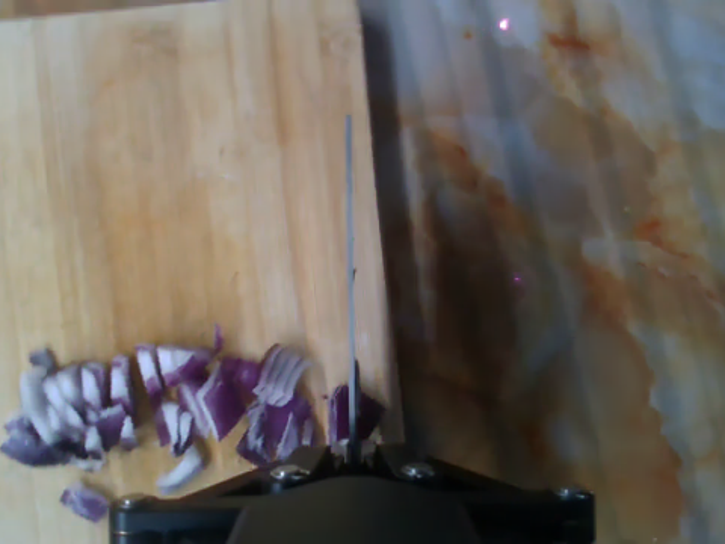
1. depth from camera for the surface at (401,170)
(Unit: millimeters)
311 mm
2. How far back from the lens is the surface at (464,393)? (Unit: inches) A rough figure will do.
12 in
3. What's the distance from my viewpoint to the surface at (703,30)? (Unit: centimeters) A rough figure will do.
31 cm
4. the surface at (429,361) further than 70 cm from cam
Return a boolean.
false
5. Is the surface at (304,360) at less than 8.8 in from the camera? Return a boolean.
false
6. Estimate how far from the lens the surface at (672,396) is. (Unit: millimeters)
316 mm
